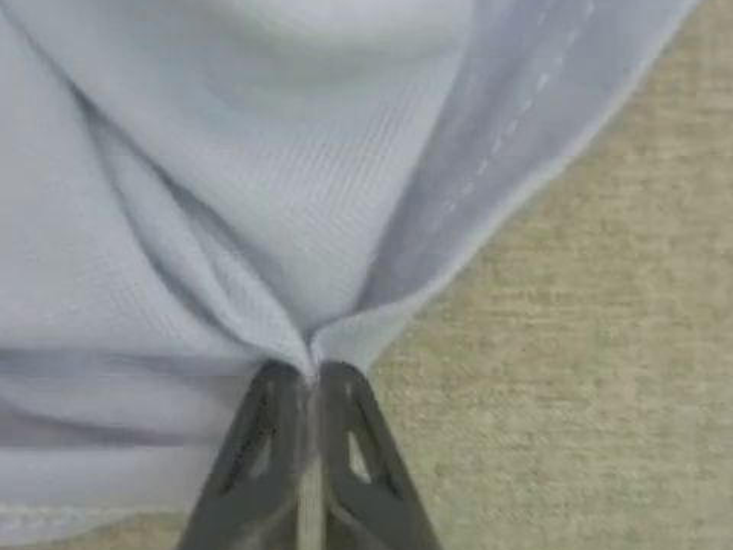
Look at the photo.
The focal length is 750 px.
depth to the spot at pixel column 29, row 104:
9.4 cm.
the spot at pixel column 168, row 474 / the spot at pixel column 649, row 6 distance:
9.2 cm.
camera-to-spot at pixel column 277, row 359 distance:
10.0 cm.
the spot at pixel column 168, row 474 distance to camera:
10.6 cm.
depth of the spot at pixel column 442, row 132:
10.6 cm.
